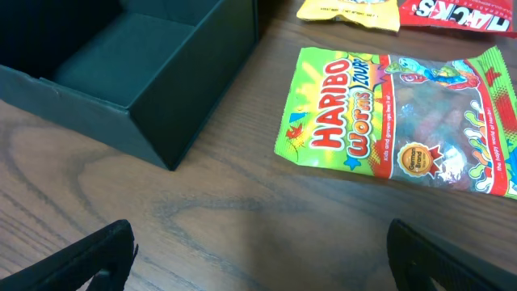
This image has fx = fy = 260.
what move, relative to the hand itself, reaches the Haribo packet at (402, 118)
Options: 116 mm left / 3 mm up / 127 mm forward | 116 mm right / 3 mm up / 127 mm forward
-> 116 mm right / 3 mm up / 127 mm forward
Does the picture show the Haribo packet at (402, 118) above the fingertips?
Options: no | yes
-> yes
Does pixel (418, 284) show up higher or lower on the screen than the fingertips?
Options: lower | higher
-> lower
